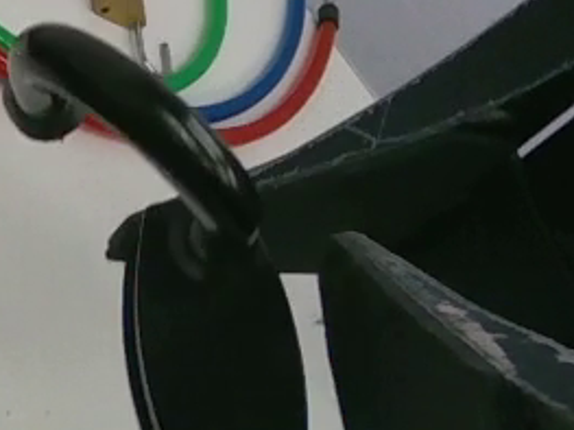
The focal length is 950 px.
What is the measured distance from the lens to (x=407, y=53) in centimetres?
84.7

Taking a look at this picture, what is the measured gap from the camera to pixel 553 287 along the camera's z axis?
8.42 inches

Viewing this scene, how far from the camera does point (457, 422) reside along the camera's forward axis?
0.100 meters

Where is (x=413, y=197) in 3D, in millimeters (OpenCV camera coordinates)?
(26, -4, 216)

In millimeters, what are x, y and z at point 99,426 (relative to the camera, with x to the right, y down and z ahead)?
(-84, 94, 418)

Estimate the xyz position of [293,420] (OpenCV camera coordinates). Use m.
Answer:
(0.000, 0.034, 0.162)

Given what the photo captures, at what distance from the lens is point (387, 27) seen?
843mm

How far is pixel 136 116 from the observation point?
11.6cm

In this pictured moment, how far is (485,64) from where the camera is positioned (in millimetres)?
207

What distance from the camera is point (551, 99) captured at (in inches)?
8.00

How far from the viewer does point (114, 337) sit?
1.472 feet

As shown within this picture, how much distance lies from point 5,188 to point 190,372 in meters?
0.306

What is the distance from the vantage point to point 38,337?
414 mm
